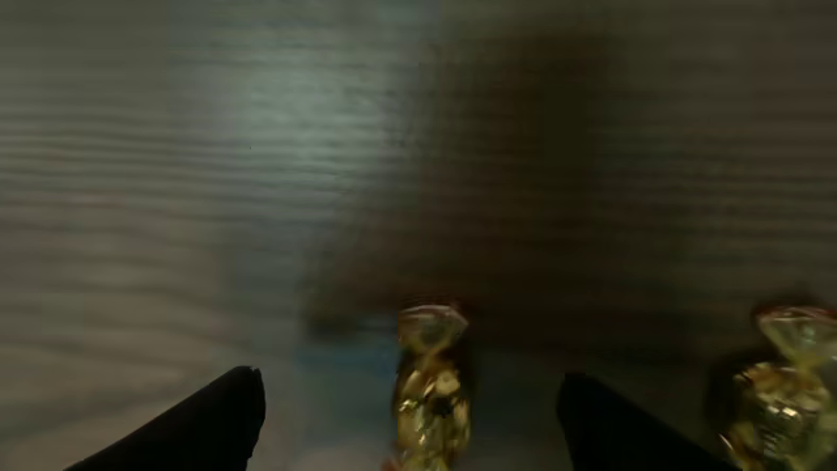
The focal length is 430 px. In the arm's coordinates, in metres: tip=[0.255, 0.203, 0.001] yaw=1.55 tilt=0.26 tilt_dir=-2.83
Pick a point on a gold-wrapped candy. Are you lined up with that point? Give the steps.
Gold-wrapped candy: at (432, 390)
Going straight down, the gripper lands at: (422, 342)
Offset right in the picture ≈ 0.003 m
Offset up in the picture ≈ -0.011 m
Picture right, in the arm's axes = (cos(yaw), sin(yaw)) = (cos(1.55), sin(1.55)) = (0.021, 1.000)
Picture up, in the arm's axes = (-sin(yaw), cos(yaw)) = (-1.000, 0.021)
Move = offset right × picture right + offset up × picture up = 0.003 × (0.021, 1.000) + (-0.011) × (-1.000, 0.021) = (0.011, 0.003) m
Goal = tip + move = (0.255, 0.203) + (0.011, 0.003) = (0.266, 0.206) m
Length of the move = √(0.011² + 0.003²) = 0.011 m
Lined up (within 0.02 m)? 0.011 < 0.02, so yes
